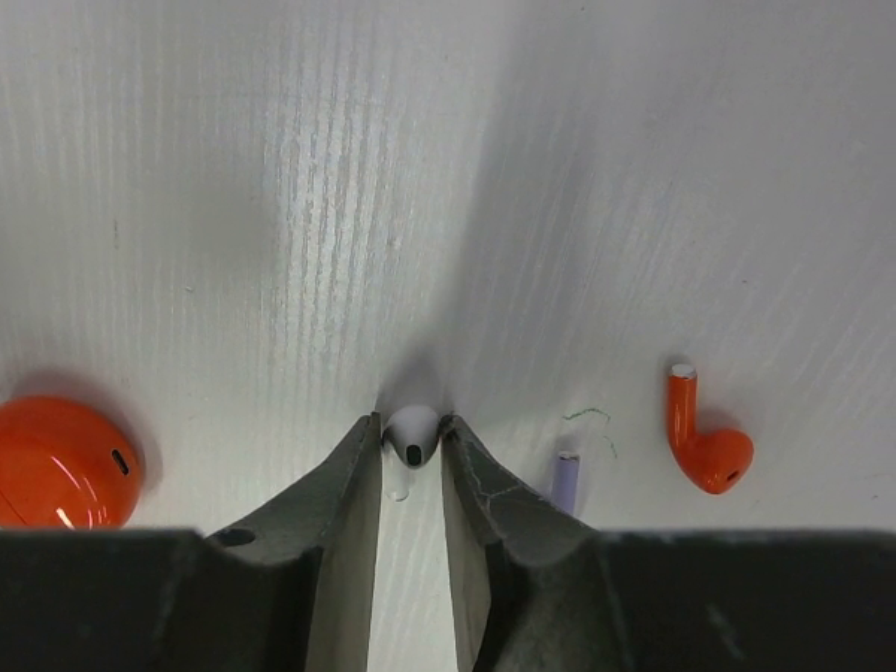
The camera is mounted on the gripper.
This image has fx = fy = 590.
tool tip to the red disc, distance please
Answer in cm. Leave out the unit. 10.0
